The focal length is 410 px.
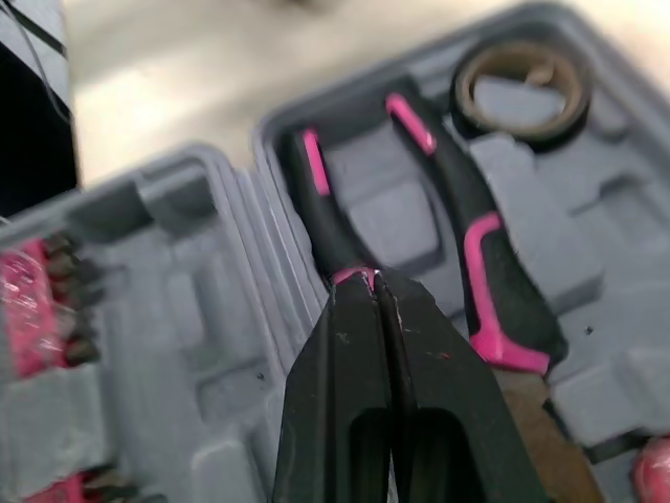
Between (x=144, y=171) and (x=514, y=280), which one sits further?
(x=144, y=171)

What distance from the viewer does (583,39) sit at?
13.4 centimetres

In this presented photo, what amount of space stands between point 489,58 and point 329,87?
0.186 feet

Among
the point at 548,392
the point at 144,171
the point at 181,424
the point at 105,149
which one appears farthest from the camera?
the point at 105,149

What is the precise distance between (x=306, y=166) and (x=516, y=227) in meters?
0.068

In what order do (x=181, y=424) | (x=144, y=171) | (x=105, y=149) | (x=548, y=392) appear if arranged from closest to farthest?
(x=548, y=392), (x=181, y=424), (x=144, y=171), (x=105, y=149)

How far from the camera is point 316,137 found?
14.4cm

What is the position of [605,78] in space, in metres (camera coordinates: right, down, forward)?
(0.085, -0.056, 0.129)

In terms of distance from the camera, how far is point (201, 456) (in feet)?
0.348

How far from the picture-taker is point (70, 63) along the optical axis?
21.0cm

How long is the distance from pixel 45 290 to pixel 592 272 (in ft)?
0.546

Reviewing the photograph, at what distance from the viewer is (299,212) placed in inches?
5.18

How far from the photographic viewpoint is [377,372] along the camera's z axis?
61 millimetres

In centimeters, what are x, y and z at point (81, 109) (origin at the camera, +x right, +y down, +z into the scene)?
(-12.2, -6.9, 19.3)

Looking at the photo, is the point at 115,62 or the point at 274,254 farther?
the point at 115,62

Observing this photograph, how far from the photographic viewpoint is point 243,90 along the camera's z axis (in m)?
0.176

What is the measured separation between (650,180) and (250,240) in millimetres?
119

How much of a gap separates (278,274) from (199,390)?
4.2 centimetres

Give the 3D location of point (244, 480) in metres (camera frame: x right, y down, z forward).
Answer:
(-0.023, 0.057, 0.102)

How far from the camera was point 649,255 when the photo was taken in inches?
4.42

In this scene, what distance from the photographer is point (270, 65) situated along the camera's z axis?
17.9cm

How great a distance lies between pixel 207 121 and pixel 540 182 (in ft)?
0.430
